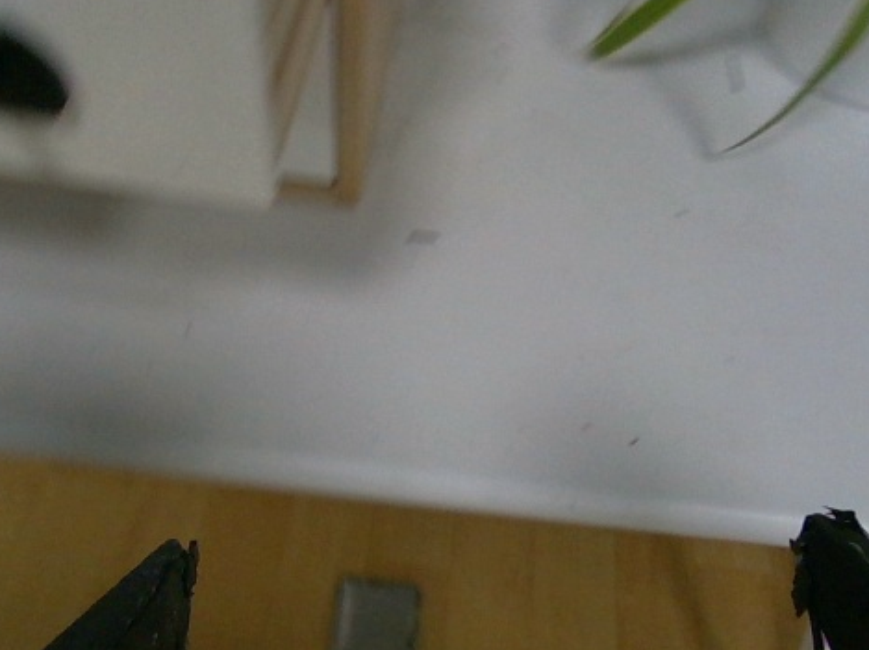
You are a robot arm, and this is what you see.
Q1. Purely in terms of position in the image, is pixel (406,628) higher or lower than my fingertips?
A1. lower

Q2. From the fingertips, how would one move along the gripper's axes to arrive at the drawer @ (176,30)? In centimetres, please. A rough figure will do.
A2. 6 to the left, 5 up and 12 forward

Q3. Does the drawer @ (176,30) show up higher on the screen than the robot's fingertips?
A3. yes

